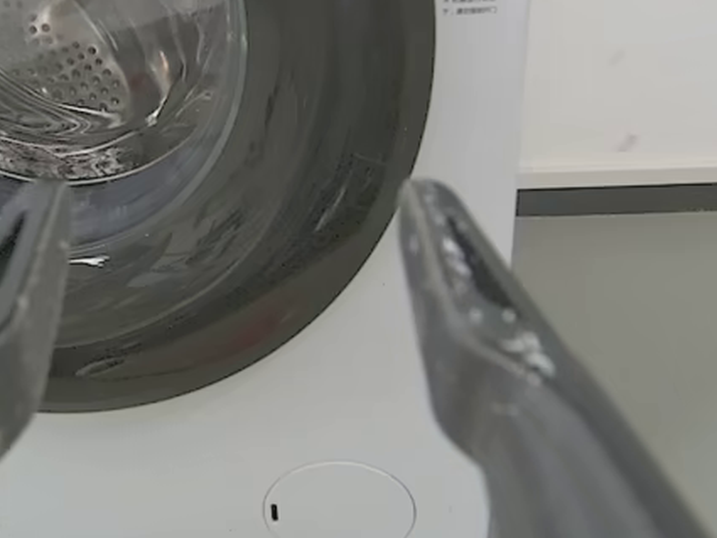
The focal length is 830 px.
From this vantage point, how far off is pixel (614, 188), in centimeters? Number only.
Answer: 122.4
Quick one: depth of pixel (694, 51), in centimeters? Number only.
Answer: 111.1
Say the depth of pixel (164, 368). (Unit: centimeters) Number only.
Answer: 52.8
So how far away from us is pixel (204, 336) in this picture, in centimeters? Number only.
Answer: 51.6
Depth check: is pixel (704, 37) in front of pixel (115, 269) from the camera's point of view? Answer yes or no.
Answer: no
Depth to pixel (355, 341), please. (Unit: centimeters) Number only.
Answer: 58.7
